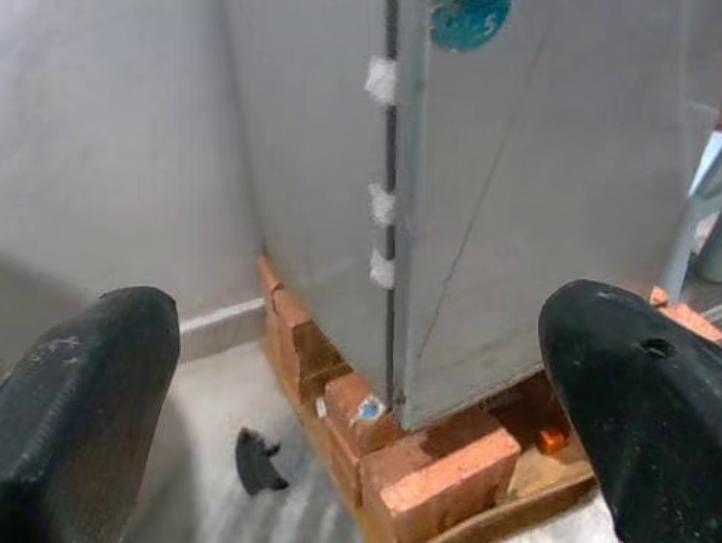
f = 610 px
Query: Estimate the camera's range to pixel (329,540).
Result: approximately 83.9 cm
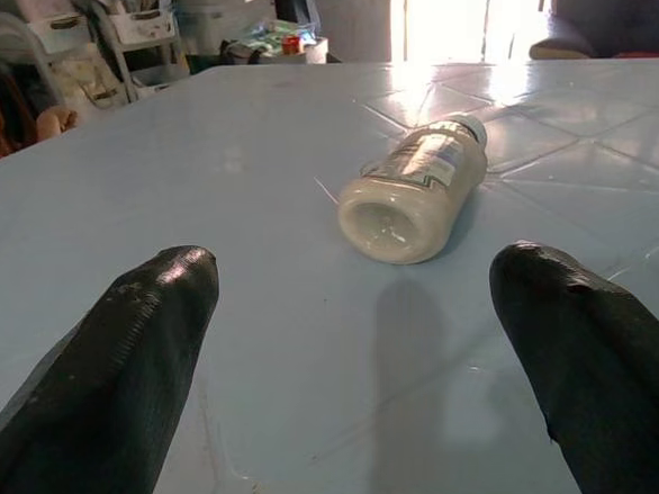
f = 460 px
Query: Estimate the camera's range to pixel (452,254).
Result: approximately 26.0 cm
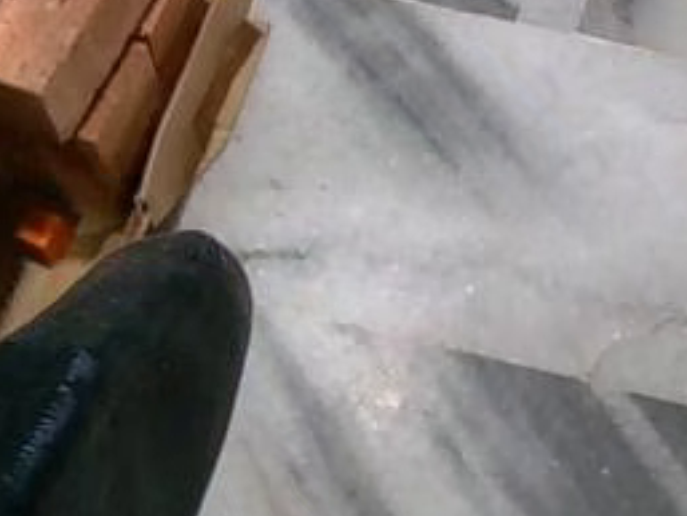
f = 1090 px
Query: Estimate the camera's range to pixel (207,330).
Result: approximately 9.2 cm
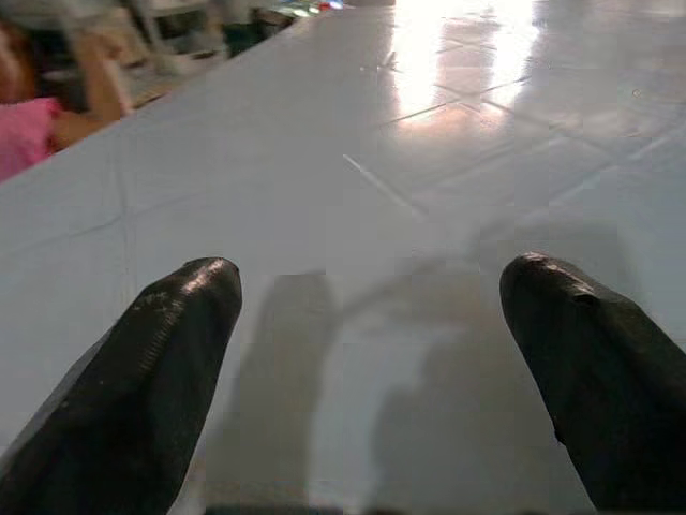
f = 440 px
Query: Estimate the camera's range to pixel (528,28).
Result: approximately 48.0 cm
